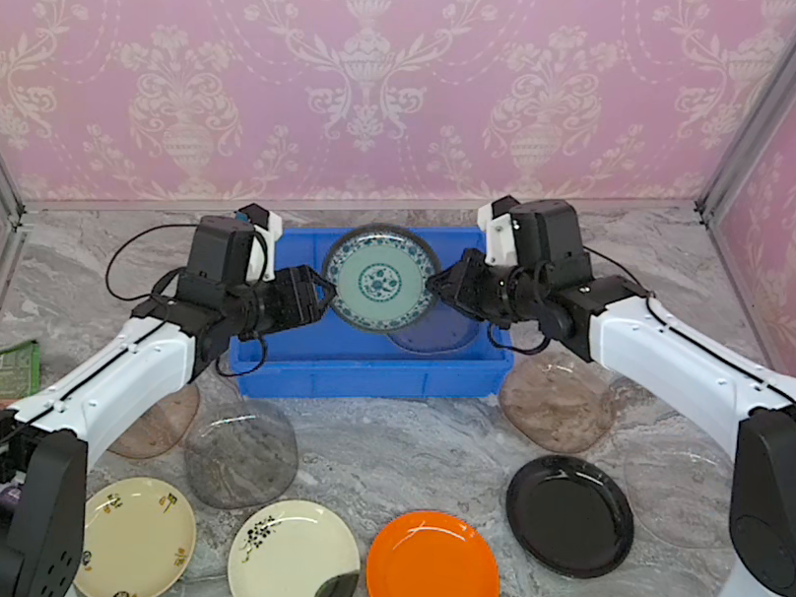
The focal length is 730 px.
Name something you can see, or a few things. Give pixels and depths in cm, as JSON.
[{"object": "grey translucent plate", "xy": [241, 452], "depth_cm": 95.6}]
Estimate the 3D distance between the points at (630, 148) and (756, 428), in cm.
79.6
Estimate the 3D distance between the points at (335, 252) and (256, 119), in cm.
31.9
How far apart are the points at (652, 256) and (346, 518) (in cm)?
65.8
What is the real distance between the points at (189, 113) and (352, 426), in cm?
53.5
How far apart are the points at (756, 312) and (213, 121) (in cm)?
90.9
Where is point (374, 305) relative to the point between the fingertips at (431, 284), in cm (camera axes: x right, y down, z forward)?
-7.1, 2.7, -0.5
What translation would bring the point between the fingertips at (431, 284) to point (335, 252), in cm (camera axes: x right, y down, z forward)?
-12.0, -4.0, 2.0
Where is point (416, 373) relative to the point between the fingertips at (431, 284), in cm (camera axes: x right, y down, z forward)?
-1.1, 12.0, 5.8
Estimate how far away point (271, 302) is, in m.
0.801
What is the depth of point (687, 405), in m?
0.572
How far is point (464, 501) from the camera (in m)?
0.912
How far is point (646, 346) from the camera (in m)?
0.606
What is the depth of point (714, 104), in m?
1.116
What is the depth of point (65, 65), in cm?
106.8
